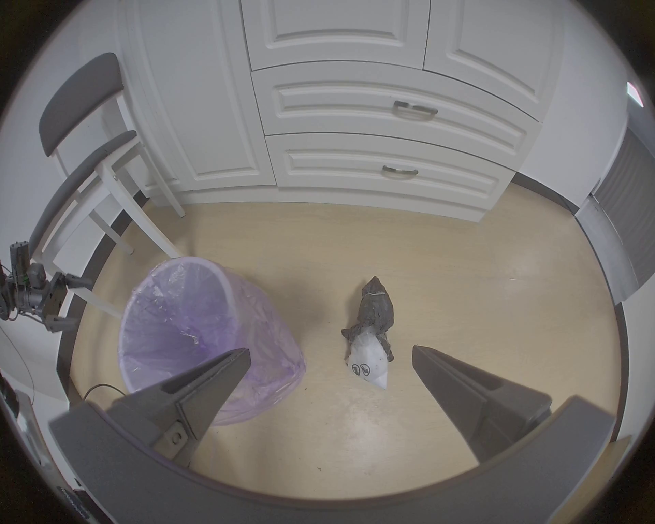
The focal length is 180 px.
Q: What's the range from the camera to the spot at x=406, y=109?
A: 32.2cm.
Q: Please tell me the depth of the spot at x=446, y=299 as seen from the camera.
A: 43.1cm.
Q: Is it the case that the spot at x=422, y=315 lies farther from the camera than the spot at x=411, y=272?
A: No.
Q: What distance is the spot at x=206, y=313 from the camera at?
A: 22.5cm.
